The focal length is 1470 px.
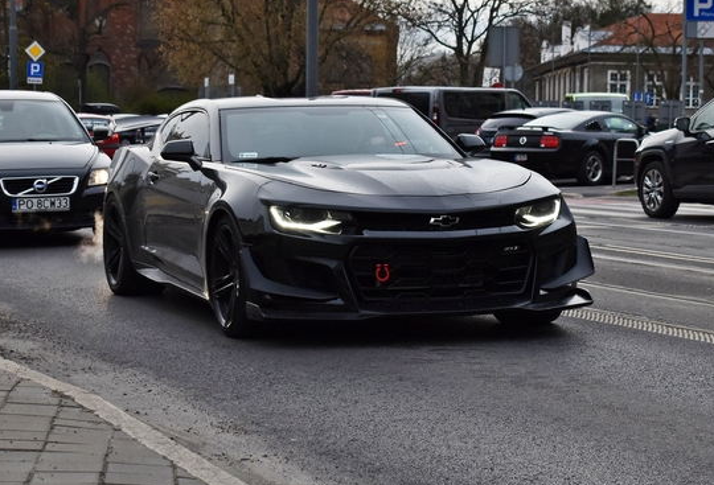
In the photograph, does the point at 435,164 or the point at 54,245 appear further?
the point at 54,245

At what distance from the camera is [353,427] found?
19.4 ft

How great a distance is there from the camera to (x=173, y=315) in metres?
9.54

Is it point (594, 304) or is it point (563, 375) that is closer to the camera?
point (563, 375)

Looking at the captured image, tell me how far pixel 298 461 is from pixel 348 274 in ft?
8.07

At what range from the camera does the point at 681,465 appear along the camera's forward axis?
17.1 feet

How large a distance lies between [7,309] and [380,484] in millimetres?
5381

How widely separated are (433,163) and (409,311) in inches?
47.3

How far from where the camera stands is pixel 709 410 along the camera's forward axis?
6.18 m

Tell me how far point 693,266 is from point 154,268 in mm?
4932

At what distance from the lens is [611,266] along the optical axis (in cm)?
1243

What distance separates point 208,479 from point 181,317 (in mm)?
4674

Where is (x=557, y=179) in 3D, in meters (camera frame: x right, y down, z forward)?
(4.35, -1.38, 31.95)

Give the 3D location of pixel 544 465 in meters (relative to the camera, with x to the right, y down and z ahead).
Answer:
(0.66, 0.79, 5.22)

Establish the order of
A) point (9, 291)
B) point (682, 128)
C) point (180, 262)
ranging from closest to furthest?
point (180, 262) < point (9, 291) < point (682, 128)

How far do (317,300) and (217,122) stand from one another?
1.98m

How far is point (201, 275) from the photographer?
8740 millimetres

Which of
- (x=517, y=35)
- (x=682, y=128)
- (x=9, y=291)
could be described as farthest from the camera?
(x=517, y=35)

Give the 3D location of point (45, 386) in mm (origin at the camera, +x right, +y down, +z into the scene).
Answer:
(-1322, 612, 6257)

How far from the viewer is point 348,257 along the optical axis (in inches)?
304

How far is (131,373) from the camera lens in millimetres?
7346

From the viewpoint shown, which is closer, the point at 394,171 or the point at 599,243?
the point at 394,171

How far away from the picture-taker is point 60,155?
14.8m
